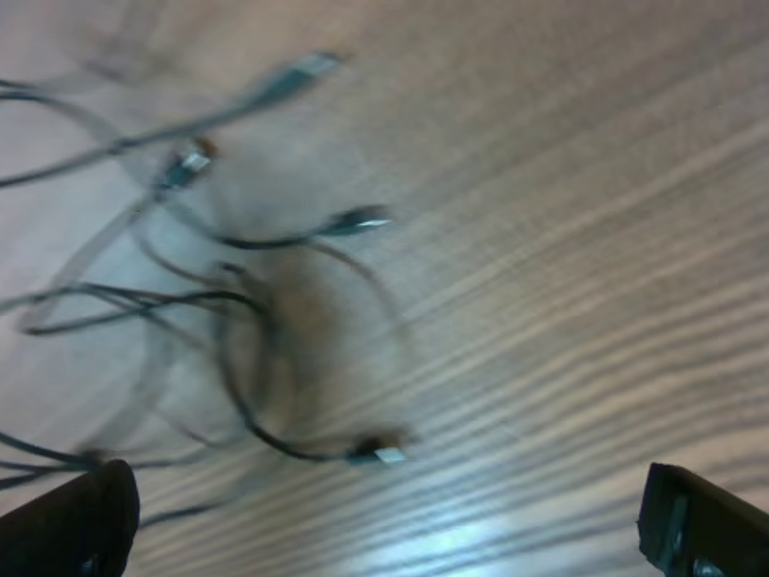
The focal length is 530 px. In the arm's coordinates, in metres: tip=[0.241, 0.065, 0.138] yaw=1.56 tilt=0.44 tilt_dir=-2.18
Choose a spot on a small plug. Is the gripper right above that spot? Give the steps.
Small plug: at (363, 219)
Going straight down, the gripper lands at: (523, 318)
Gap right in the image: about -0.075 m
Gap up in the image: about 0.040 m
Image right, in the arm's axes = (cos(yaw), sin(yaw)) = (cos(1.56), sin(1.56)) = (0.011, 1.000)
Image up, in the arm's axes = (-sin(yaw), cos(yaw)) = (-1.000, 0.011)
Move = gap right * image right + gap up * image up = -0.075 * (0.011, 1.000) + 0.040 * (-1.000, 0.011) = (-0.041, -0.075) m
Goal = tip + move = (0.241, 0.065) + (-0.041, -0.075) = (0.200, -0.010) m
Distance to move = sqrt((-0.041)^2 + (-0.075)^2) = 0.085 m
Lined up (within 0.02 m)? 0.085 >= 0.02, so no
